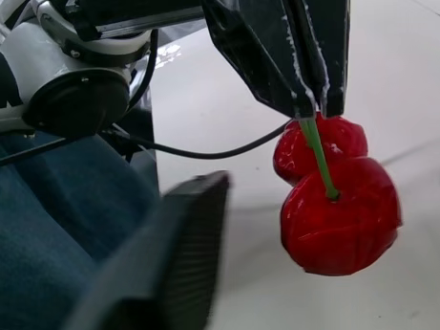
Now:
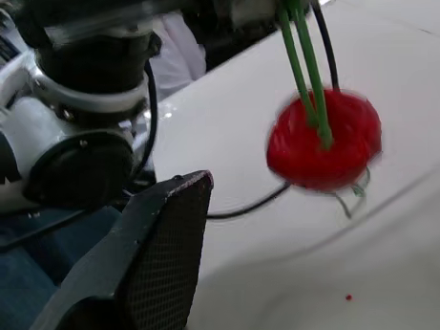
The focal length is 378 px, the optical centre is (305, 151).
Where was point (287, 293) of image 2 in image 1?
[269, 253]
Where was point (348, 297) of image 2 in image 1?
hidden
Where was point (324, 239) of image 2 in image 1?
hidden
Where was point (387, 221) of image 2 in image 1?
hidden
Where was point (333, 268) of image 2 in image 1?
hidden
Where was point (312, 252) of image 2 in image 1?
hidden
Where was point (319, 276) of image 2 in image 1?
hidden
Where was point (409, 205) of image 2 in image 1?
hidden
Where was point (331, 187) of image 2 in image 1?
moved
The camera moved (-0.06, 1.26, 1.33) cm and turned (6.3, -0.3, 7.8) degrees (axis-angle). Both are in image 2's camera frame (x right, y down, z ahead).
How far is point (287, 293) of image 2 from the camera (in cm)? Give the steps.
In image 1: (269, 253)
Lens distortion: small
With the camera's turn undone = (269, 253) rotated by (-6.3, 0.3, -7.8) degrees = (287, 303)
Parallax in y = 303 - 293 = 10 px
Pixels from centre = 303 - 151 = 152 px
Depth = (focal length * move down - pixels from centre * move ahead) / parallax = (378 * 1.26 - 152 * 1.33) / 10 = (476.28 - 202.16) / 10 = 274.12 / 10 = 27.4 cm
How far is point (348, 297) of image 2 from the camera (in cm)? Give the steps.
In image 1: hidden, so can't triangulate
Depth by eye: about 25.9 cm
